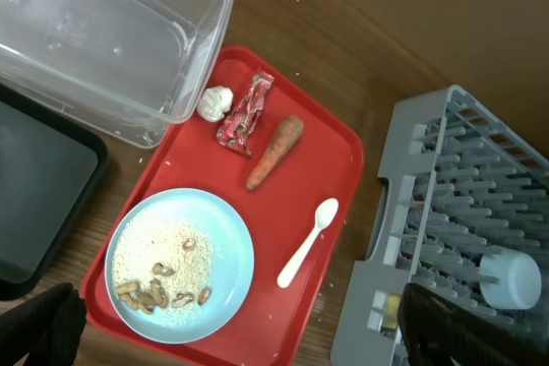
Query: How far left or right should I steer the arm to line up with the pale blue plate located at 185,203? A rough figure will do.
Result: 0.07 m left.
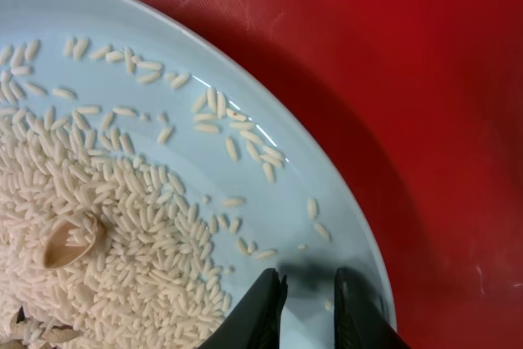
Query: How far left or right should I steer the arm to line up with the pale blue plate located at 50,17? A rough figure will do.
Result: 0.07 m left.
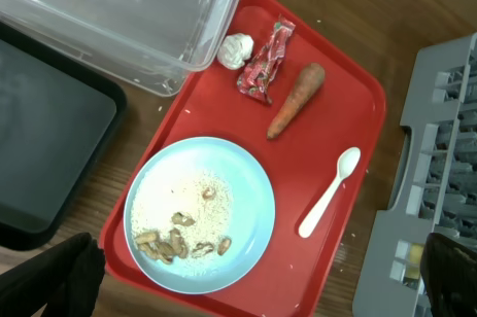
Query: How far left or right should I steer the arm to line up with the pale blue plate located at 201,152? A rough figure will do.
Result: 0.08 m left.
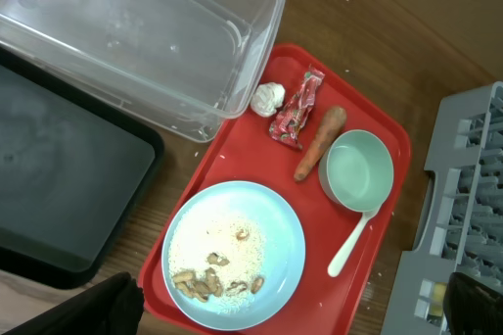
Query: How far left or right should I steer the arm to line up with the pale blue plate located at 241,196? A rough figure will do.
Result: 0.07 m left.
